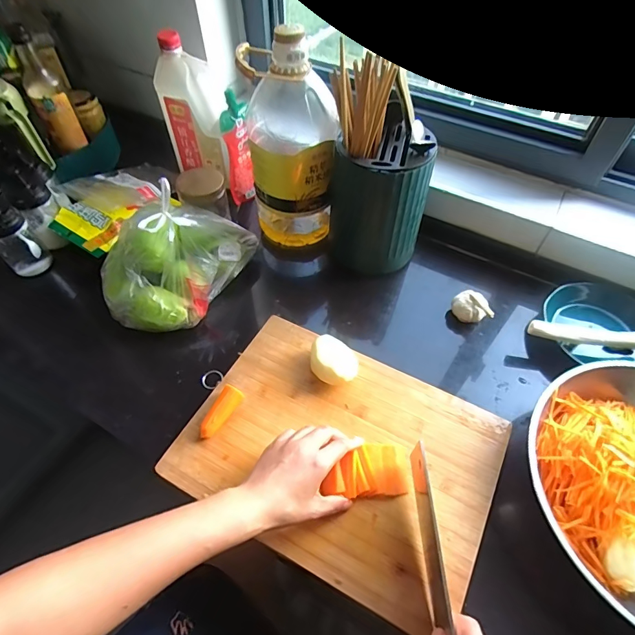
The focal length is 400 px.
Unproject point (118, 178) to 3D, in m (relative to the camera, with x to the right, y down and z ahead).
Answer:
(-0.384, -0.268, 0.772)

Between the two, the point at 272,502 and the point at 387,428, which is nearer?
the point at 272,502

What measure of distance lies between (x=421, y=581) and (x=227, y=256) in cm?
51.3

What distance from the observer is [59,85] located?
0.732 m

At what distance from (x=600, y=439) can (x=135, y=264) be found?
2.105 feet

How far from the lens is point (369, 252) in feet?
2.108

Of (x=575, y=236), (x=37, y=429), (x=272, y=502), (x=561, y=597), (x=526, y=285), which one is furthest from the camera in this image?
(x=37, y=429)

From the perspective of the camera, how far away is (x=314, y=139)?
0.602 m

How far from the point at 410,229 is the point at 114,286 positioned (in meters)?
0.470

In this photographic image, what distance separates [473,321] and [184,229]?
1.516 ft

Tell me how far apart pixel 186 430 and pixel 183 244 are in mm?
269

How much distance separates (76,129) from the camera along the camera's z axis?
769 millimetres

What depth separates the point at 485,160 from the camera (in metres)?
0.772

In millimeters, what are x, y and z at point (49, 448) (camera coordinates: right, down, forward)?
(-685, 335, 1025)

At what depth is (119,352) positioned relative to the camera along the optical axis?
1101 mm

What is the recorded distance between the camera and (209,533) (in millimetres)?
357

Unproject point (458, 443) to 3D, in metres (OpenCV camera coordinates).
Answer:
(0.181, 0.162, 0.514)

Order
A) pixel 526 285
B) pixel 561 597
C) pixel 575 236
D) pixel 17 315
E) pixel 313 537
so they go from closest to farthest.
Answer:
pixel 313 537
pixel 561 597
pixel 575 236
pixel 526 285
pixel 17 315

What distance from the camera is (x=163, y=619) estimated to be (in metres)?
0.487

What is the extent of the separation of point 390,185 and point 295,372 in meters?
0.293

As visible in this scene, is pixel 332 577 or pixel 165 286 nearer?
pixel 332 577

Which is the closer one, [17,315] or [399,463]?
[399,463]

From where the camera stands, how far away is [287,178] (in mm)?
633
